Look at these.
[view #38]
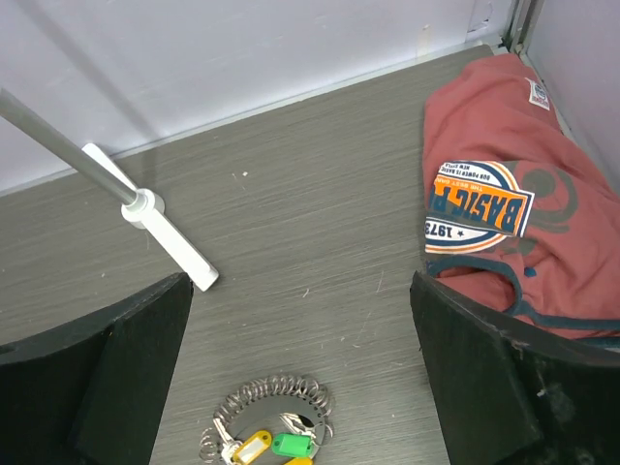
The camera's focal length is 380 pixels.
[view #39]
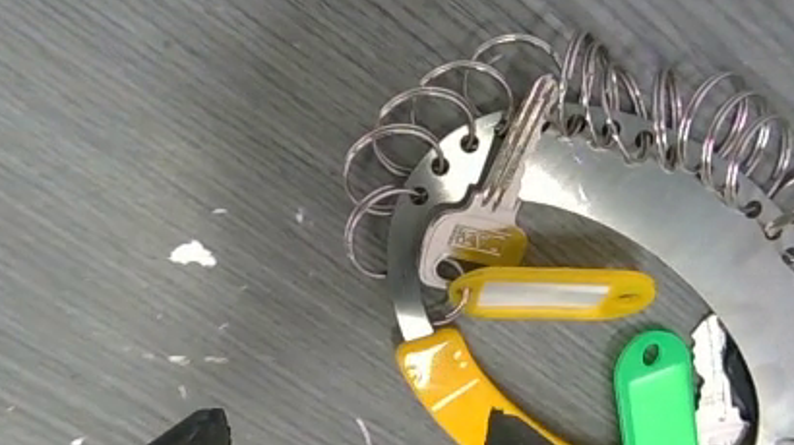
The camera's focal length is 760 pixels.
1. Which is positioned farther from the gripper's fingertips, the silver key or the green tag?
The silver key
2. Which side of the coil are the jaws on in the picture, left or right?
Left
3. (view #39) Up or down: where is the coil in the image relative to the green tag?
Up
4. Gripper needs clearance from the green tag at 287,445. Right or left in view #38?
Right
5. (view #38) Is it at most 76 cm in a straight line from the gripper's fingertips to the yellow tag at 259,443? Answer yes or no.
Yes
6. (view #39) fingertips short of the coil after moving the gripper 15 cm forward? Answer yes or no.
No
